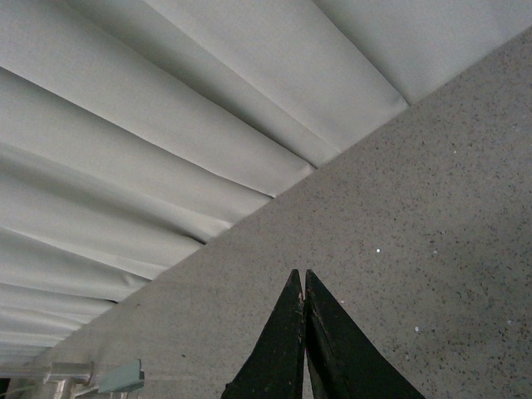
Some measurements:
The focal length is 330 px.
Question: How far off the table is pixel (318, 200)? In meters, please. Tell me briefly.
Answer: It's 0.000 m up.

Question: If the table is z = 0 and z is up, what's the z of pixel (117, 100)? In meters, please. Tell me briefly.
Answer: Its height is 0.256 m.

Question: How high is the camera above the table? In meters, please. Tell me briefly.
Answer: It's 0.305 m up.

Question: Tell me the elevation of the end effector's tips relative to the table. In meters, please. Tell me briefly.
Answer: I'd estimate 0.232 m.

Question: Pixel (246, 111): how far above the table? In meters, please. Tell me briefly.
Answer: Its height is 0.128 m.

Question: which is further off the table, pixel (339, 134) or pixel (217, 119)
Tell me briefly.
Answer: It's pixel (217, 119).

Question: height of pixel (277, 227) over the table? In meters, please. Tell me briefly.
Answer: It's 0.000 m up.

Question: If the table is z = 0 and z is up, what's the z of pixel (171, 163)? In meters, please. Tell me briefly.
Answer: Its height is 0.162 m.

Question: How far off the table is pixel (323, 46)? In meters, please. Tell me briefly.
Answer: It's 0.138 m up.

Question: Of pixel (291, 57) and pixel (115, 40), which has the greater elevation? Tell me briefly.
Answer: Pixel (115, 40) is higher.

